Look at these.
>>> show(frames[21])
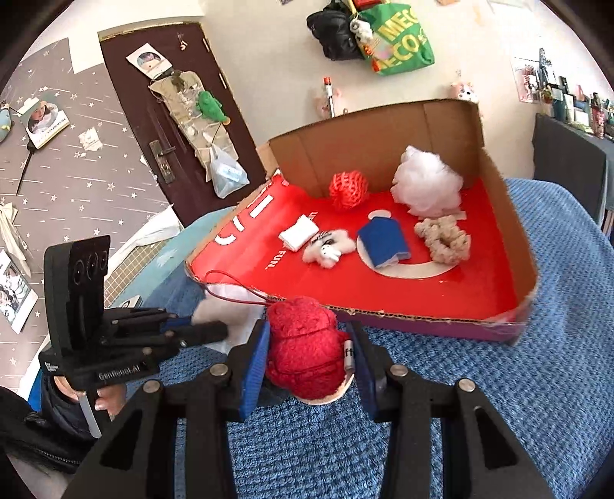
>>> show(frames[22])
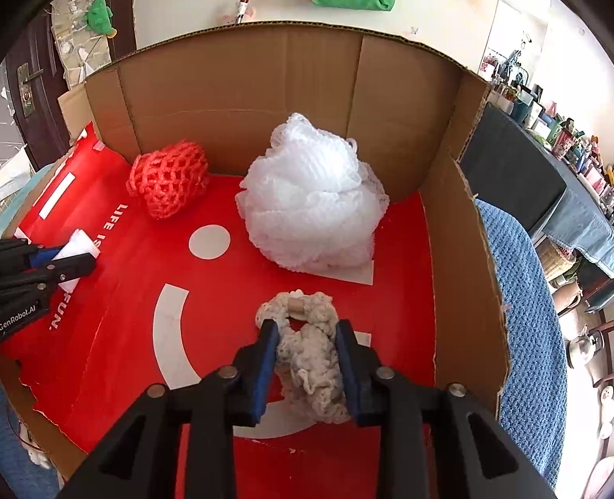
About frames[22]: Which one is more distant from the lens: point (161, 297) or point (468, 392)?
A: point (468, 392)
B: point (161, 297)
B

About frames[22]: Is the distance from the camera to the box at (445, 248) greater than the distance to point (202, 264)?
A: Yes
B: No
B

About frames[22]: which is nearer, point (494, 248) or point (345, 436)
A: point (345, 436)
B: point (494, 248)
A

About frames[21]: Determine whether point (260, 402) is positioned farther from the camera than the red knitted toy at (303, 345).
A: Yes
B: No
A

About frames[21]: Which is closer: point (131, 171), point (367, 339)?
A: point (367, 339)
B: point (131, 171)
A

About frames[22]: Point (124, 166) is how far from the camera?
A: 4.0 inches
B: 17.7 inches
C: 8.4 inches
C

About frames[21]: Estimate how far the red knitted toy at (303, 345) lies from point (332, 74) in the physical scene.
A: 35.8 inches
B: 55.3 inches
B

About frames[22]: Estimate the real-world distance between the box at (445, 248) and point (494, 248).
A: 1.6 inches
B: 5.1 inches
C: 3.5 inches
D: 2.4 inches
B

